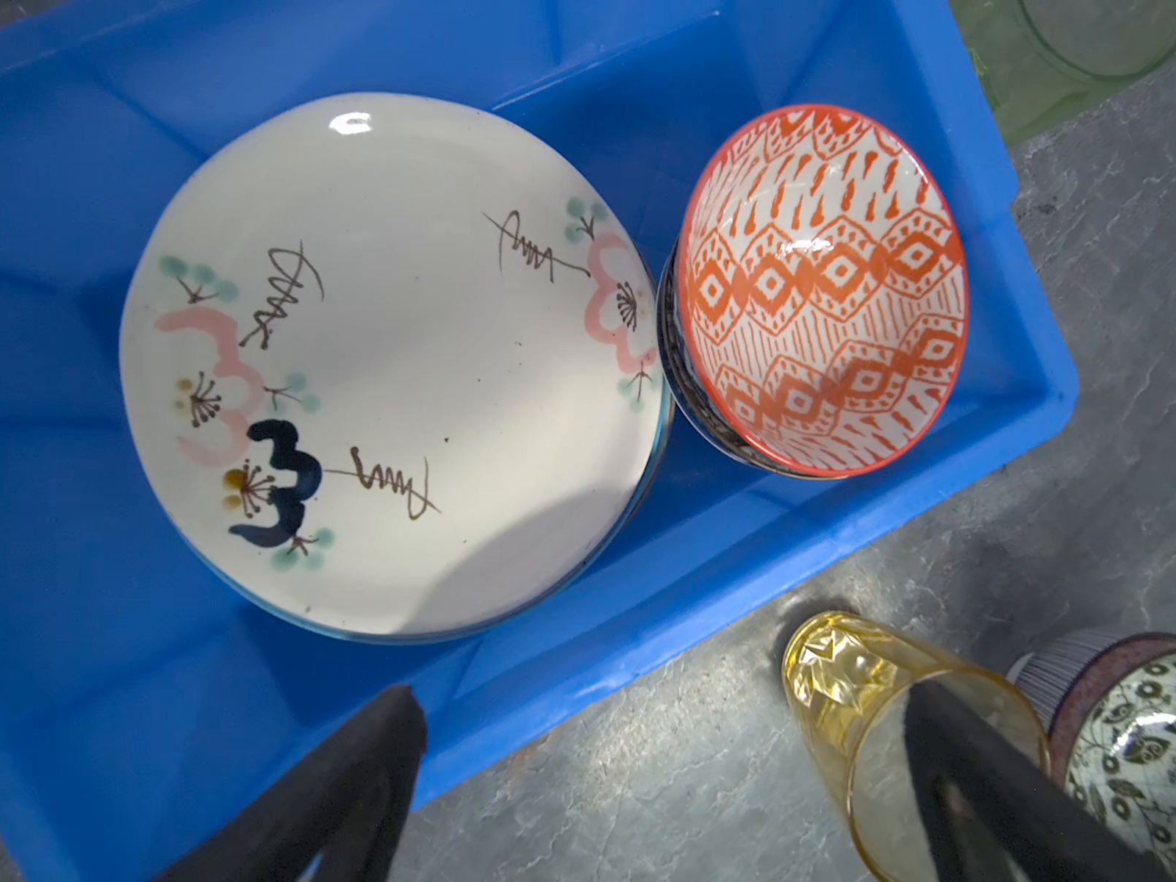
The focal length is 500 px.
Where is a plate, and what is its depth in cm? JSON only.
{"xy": [397, 366], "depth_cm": 21.1}
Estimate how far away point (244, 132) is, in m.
0.19
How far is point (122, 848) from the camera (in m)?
0.15
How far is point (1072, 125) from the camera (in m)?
0.29
